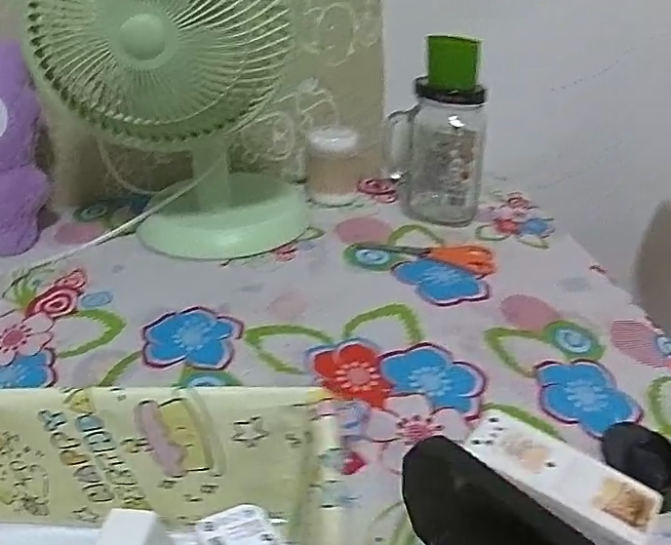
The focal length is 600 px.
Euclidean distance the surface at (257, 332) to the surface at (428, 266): 18.0 centimetres
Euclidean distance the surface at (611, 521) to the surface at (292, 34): 38.9 centimetres
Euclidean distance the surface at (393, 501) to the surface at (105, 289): 31.7 centimetres
